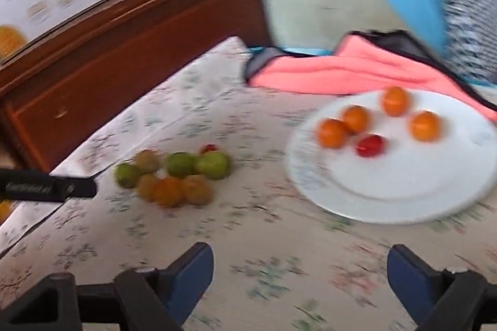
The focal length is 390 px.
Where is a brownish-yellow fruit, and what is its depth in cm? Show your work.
Position in the image: (198, 191)
Opposite edges: (193, 175), (202, 206)
Size in pixels = sqrt((202 - 193)^2 + (206 - 175)^2) = 32 px
Physical size ≈ 3.0 cm
Depth = focal length * physical size / size in pixels = 390 * 3.0 / 32 = 36.6 cm
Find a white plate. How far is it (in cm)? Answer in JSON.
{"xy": [418, 181], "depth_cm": 33.6}
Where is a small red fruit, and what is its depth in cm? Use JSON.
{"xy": [371, 146], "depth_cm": 36.3}
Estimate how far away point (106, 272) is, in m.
0.323
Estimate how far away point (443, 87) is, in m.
0.428
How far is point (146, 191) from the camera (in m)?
0.380
